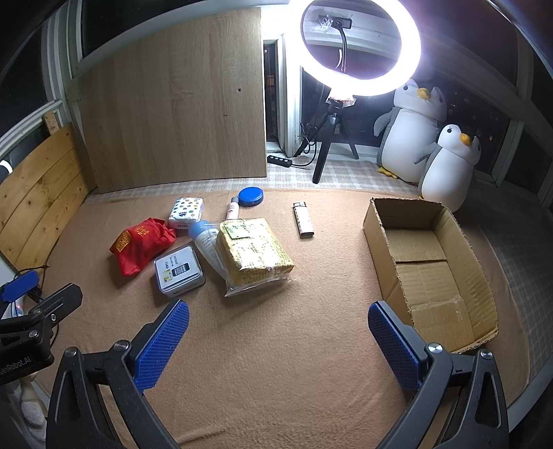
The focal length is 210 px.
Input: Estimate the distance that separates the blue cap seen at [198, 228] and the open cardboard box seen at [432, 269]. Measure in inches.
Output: 15.8 in
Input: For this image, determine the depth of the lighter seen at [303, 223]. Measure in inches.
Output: 14.3 in
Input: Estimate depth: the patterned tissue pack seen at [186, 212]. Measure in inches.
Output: 14.0 in
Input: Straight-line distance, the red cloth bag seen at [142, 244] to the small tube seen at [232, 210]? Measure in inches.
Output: 6.8 in
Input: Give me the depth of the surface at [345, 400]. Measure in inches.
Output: 7.3 in
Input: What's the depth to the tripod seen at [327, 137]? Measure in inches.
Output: 16.6 in
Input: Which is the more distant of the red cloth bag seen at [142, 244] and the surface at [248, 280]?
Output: the red cloth bag seen at [142, 244]
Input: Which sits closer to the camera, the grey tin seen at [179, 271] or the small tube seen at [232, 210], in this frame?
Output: the grey tin
